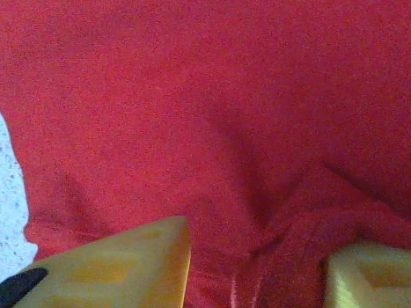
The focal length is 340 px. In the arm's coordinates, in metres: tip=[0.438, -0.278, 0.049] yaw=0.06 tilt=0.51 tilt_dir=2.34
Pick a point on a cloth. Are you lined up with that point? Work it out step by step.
Cloth: at (270, 59)
Where the gripper would land: (276, 201)
Error right in the image: about -0.003 m
Error up in the image: about 0.049 m
Image right, in the arm's axes = (cos(yaw), sin(yaw)) = (cos(0.06), sin(0.06)) = (0.998, 0.060)
Image up, in the arm's axes = (-sin(yaw), cos(yaw)) = (-0.060, 0.998)
Move = error right * image right + error up * image up = -0.003 * (0.998, 0.060) + 0.049 * (-0.060, 0.998) = (-0.006, 0.049) m
New position = tip + move = (0.438, -0.278) + (-0.006, 0.049) = (0.432, -0.229) m
Distance to move = sqrt((-0.006)^2 + 0.049^2) = 0.049 m
Lined up (within 0.02 m)? 0.049 >= 0.02, so no
